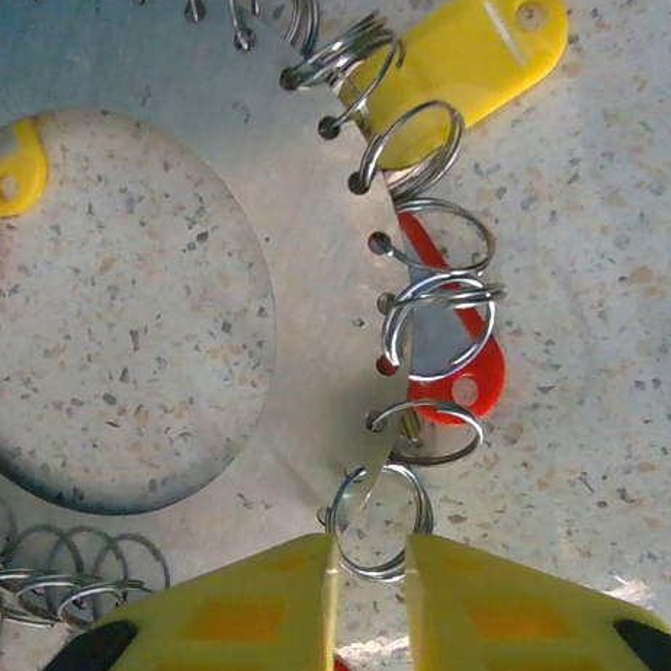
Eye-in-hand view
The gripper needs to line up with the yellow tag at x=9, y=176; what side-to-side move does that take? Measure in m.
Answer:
left 0.081 metres
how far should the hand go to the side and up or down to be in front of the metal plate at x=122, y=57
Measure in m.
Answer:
left 0.053 metres; up 0.075 metres
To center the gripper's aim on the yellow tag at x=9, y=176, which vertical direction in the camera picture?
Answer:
up
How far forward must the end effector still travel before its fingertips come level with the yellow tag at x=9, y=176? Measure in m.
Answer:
0.063 metres
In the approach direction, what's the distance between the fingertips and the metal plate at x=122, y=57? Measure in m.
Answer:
0.067 metres
